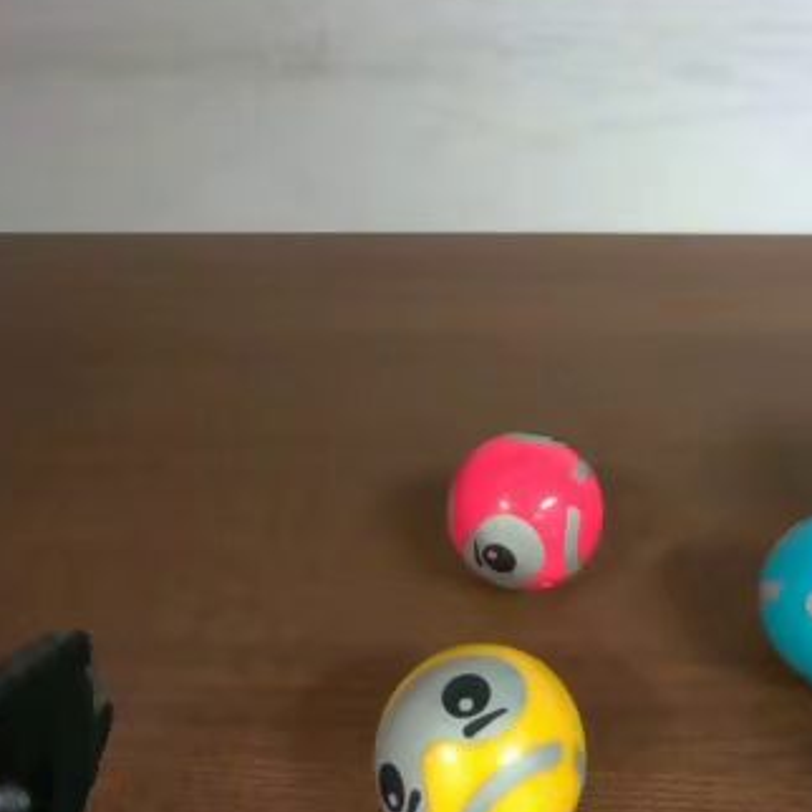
Input: Checking: how far is the yellow ball at (482, 735) from my camera right now?
A: 10.5 cm
B: 39.3 cm
C: 20.3 cm
D: 75.9 cm
Output: C: 20.3 cm
Input: Can the hand, opened 8.8 cm, get around the red ball at (528, 495)?
A: Yes
B: No
Output: A: Yes
Input: How far is the red ball at (528, 495) from where the picture was taken?
A: 7.4 cm
B: 14.6 cm
C: 3.7 cm
D: 29.1 cm
Output: D: 29.1 cm
